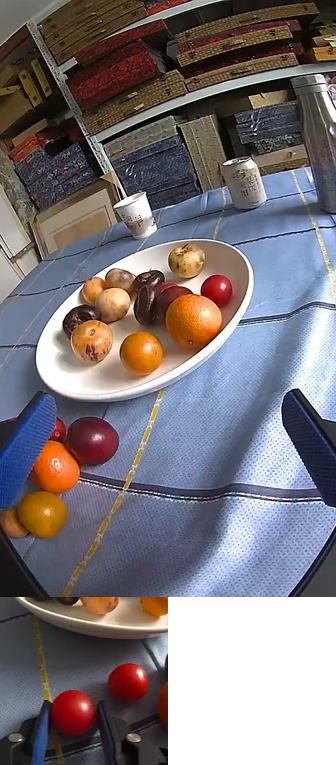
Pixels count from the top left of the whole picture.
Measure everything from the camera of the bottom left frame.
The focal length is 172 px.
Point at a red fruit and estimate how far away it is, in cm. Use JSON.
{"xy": [72, 712], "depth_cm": 10.2}
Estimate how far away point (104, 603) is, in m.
0.163
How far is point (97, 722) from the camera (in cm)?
12.1
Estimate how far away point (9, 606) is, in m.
0.223
